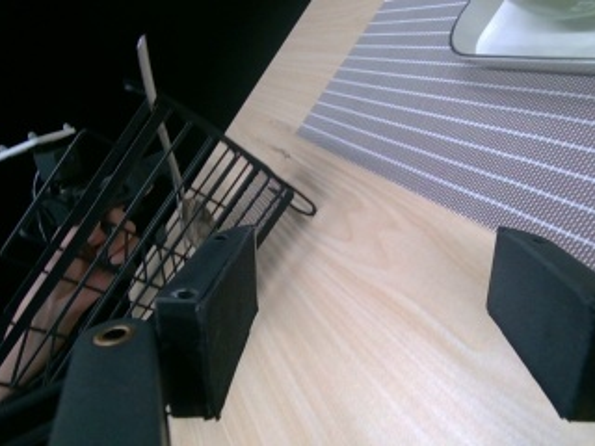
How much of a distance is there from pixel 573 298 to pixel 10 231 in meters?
1.289

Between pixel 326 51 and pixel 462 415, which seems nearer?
pixel 462 415

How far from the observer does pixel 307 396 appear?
229 millimetres

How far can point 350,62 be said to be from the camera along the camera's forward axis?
0.368m

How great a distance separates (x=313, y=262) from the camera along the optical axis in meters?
0.280

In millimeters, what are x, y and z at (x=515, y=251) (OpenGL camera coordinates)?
(49, -6, -87)

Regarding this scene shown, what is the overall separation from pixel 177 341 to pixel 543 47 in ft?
0.756

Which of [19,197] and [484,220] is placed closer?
[484,220]

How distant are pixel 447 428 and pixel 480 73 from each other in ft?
0.645

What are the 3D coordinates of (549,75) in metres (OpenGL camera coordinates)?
(0.130, 0.076, -0.196)

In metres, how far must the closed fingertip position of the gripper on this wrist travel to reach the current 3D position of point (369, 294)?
0.123

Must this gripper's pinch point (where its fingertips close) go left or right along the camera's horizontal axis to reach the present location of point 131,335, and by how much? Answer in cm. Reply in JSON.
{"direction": "left", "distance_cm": 4.6}

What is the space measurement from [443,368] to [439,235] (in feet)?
0.224

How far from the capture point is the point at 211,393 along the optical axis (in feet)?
0.238

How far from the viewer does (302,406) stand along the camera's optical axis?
0.753 feet

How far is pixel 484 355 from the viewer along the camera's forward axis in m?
0.163

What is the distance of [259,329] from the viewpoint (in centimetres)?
29.4

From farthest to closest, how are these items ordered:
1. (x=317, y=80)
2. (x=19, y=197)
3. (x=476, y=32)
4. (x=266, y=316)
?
(x=19, y=197)
(x=317, y=80)
(x=266, y=316)
(x=476, y=32)

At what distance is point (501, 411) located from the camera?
5.84 inches

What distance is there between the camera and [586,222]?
0.153m

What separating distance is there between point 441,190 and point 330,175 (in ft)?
0.362

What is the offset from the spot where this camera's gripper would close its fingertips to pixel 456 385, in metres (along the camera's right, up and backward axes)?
(0.049, -0.061, -0.055)

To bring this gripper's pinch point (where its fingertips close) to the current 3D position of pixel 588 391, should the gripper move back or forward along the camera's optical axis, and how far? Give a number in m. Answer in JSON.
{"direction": "back", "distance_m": 0.045}

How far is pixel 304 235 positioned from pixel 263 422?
129 millimetres

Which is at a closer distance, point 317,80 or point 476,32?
point 476,32

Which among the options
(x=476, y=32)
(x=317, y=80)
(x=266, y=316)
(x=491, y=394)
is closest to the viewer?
(x=491, y=394)

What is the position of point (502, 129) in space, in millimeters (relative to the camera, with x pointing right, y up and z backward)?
(109, 50, -204)
